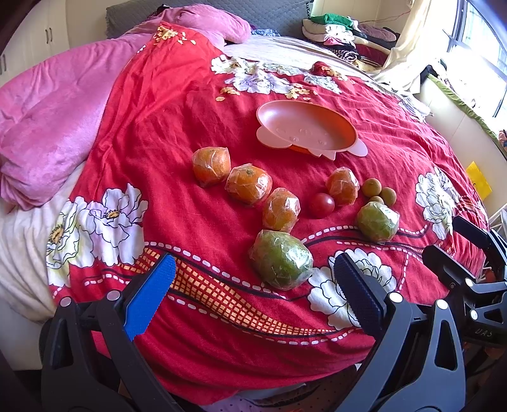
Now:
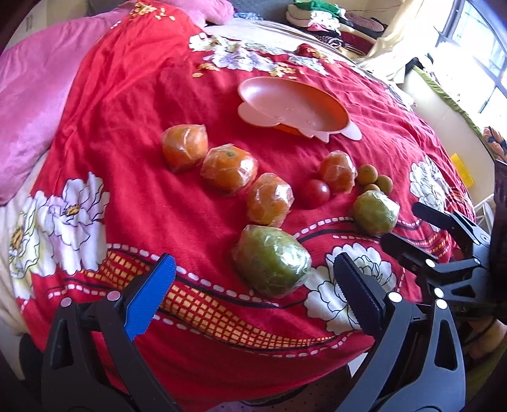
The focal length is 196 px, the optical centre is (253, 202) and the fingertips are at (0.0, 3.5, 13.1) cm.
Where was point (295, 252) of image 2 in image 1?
[299, 251]
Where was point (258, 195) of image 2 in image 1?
[270, 205]
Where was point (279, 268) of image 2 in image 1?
[283, 263]
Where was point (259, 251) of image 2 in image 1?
[269, 250]
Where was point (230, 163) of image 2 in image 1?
[249, 180]
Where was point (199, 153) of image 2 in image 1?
[223, 171]
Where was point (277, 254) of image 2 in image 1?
[283, 251]
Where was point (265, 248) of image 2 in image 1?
[274, 247]
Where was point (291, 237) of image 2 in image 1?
[298, 241]
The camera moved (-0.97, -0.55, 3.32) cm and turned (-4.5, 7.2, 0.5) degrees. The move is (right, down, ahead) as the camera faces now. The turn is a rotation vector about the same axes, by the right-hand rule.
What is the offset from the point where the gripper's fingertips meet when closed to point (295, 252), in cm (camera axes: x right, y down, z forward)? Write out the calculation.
Match in image 1: (299, 251)
Lens distortion: small
Corrected for the turn = (299, 251) rotated by (4.5, -7.2, -0.5) degrees = (273, 234)
Shift in x = 273 - 295 = -22 px
Pixels from centre = 273 - 253 = 20 px
Depth = (focal length · move right - pixels from centre · move ahead) / shift = (196 · (-0.97) - 20 · 3.32) / (-22) = (-190.12 - 66.4) / (-22) = -256.52 / (-22) = 11.7 cm
Right of the camera ≈ 2.6 cm
Down from the camera ≈ 3.1 cm
Offset = (right, down, depth) - fingertips = (2.6, 3.1, 11.7) - (0.0, 3.5, 13.1) = (2.6, -0.4, -1.4) cm
Between the fingers? maybe
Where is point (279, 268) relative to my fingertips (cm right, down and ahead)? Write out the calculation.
Match in image 1: (283, 263)
Lens distortion: small
Corrected for the turn = (283, 263) rotated by (4.5, -7.2, -0.5) degrees = (258, 246)
Shift in y = 246 - 268 = -22 px
Pixels from centre = 246 - 202 = 44 px
Depth = (focal length · move down - pixels from centre · move ahead) / shift = (196 · (-0.55) - 44 · 3.32) / (-22) = (-107.8 - 146.08) / (-22) = -253.88 / (-22) = 11.5 cm
Right of the camera = (x - centre x) · depth / focal length = (279 - 253) · 11.5 / 196 = 1.5 cm
Down from the camera = (y - centre y) · depth / focal length = (268 - 202) · 11.5 / 196 = 3.9 cm
Offset = (right, down, depth) - fingertips = (1.5, 3.9, 11.5) - (0.0, 3.5, 13.1) = (1.5, 0.4, -1.6) cm
Between the fingers? yes
